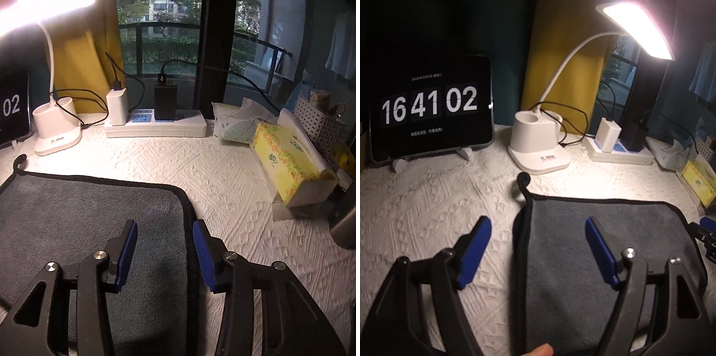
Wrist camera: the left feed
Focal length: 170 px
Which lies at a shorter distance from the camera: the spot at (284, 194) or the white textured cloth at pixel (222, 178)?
The spot at (284, 194)

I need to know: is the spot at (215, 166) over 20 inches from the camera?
No

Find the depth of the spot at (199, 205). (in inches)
8.0 inches

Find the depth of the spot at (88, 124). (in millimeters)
311 millimeters

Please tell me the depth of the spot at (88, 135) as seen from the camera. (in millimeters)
292 millimeters

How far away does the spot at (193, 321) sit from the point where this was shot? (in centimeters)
10.0 centimeters

